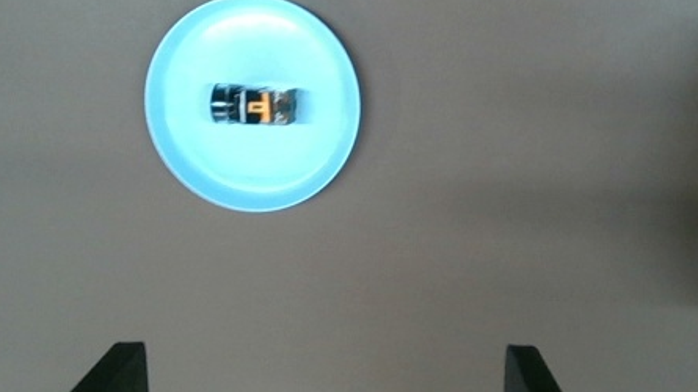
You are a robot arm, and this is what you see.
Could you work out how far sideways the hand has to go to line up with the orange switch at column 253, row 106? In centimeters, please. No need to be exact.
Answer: Left: 8 cm
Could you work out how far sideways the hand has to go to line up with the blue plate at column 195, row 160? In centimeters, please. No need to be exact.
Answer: Left: 14 cm
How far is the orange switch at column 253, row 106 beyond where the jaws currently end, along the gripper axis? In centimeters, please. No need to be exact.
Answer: 34 cm
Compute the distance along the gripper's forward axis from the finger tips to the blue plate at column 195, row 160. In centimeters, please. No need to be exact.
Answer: 38 cm
